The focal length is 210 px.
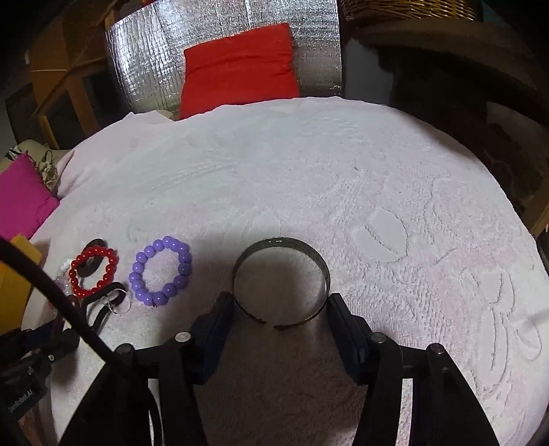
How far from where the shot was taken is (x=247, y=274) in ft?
0.45

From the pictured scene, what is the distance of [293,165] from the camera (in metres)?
0.21

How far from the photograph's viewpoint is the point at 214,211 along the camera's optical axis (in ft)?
0.58

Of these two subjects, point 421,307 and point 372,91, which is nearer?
point 421,307

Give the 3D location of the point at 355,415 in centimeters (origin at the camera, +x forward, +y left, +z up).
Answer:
(7.4, -4.0, -8.8)

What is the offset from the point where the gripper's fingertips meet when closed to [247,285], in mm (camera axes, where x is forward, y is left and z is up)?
(2, 20, 9)

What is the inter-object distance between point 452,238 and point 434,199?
5.0cm

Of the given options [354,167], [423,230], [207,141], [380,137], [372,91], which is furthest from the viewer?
[372,91]

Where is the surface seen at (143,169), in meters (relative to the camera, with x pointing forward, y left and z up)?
(0.274, 0.215, 0.116)

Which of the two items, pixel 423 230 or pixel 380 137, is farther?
pixel 380 137

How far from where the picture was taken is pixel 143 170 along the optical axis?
0.27 m

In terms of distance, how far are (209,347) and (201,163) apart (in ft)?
0.75

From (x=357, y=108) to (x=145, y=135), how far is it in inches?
19.90

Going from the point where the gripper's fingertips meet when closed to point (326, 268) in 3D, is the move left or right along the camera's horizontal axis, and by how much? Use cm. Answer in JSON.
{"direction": "right", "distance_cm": 3.1}

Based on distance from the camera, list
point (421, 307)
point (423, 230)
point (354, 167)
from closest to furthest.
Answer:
point (421, 307)
point (423, 230)
point (354, 167)

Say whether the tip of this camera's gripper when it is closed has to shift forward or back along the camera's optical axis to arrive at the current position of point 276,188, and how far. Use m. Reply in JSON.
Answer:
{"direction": "forward", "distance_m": 0.059}

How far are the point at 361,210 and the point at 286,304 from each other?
0.323 feet

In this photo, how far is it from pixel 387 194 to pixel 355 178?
0.04 metres

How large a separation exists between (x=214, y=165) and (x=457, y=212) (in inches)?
10.62

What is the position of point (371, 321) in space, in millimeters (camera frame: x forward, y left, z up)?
(107, -54, -46)

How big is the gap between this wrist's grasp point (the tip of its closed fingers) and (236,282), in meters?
0.03

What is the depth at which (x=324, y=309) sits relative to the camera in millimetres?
116

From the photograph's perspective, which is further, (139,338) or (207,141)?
(207,141)

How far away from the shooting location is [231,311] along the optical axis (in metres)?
0.11

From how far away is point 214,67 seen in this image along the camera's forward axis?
0.52 meters

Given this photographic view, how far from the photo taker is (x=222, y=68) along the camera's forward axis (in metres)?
0.51

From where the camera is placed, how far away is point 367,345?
0.07 m
